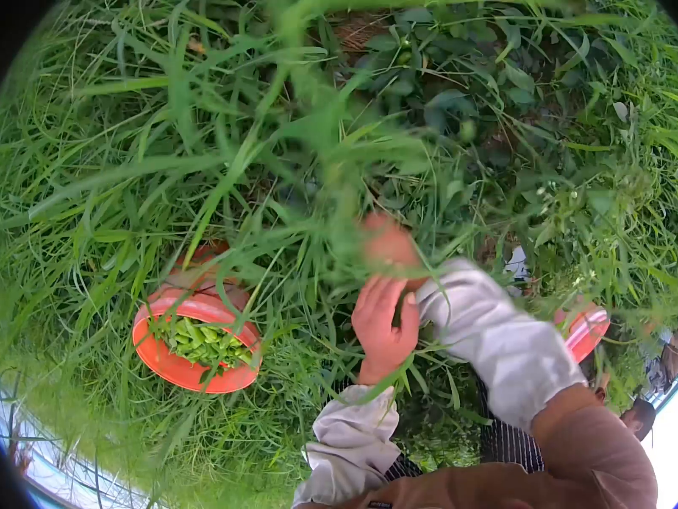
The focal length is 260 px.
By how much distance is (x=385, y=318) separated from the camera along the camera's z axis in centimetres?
28.3

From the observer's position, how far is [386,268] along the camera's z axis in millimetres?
319

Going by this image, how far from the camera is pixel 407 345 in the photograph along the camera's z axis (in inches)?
11.94

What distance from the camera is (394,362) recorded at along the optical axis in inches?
12.27

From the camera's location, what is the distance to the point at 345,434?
302mm

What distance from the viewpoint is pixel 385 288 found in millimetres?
293

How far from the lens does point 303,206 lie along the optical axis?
42.3 cm

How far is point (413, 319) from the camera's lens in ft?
0.986

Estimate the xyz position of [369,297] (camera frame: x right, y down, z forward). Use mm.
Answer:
(37, 51, 307)

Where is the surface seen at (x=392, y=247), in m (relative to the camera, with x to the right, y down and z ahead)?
(0.082, -0.011, 0.394)

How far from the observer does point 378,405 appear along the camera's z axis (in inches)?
12.35

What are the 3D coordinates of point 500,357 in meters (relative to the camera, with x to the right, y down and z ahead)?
(0.180, 0.115, 0.234)
